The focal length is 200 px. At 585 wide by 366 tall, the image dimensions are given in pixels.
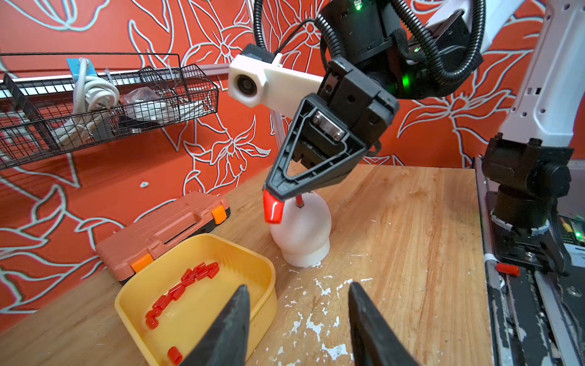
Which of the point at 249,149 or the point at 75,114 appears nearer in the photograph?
the point at 75,114

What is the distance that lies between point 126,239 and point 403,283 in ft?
1.946

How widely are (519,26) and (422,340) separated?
673mm

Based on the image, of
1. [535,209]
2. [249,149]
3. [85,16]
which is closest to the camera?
[535,209]

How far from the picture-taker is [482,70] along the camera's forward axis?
540 mm

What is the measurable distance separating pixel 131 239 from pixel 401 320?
56.6 cm

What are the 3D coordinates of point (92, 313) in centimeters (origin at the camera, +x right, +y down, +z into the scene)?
(-38.3, 23.9, 38.4)

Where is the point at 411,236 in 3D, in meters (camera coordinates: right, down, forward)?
(0.220, 0.106, 0.393)

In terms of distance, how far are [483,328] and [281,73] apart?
1.158 feet

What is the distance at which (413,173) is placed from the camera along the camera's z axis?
600 millimetres

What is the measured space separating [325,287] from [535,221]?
34.7 cm

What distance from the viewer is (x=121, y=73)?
0.503 meters

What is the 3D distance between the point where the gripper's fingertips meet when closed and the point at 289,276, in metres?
0.296

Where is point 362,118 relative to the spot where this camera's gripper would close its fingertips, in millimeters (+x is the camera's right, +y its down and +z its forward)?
(50, -92, 61)

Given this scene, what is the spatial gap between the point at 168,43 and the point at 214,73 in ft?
0.501

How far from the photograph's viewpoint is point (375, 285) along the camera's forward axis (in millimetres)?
319

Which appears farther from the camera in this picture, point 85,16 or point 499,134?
point 85,16

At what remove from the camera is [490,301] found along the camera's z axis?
0.270 metres

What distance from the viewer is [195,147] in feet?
2.337

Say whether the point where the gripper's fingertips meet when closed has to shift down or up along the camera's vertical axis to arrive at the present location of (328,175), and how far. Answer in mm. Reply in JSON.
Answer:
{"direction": "up", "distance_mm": 52}

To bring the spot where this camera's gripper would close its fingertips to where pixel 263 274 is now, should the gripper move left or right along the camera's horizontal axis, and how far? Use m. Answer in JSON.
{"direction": "left", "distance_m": 0.053}

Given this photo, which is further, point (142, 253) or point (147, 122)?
point (147, 122)

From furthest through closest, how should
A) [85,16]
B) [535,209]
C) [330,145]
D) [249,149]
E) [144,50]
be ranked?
1. [249,149]
2. [144,50]
3. [85,16]
4. [535,209]
5. [330,145]

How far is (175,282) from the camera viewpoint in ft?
1.300

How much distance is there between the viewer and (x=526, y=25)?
0.471m

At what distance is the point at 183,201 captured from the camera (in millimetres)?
617

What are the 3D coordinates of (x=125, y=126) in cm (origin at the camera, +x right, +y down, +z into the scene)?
(-38.4, -10.7, 45.9)
